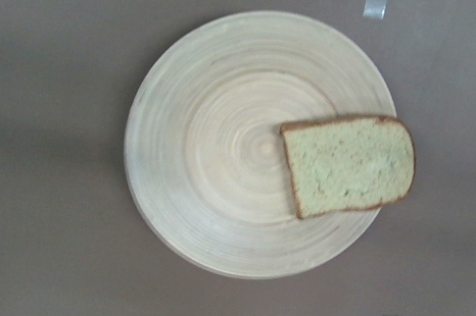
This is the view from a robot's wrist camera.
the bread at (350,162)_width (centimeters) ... 13.9
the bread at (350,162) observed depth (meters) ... 0.448
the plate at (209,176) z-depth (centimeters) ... 46.2
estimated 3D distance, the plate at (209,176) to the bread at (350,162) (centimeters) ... 16.4
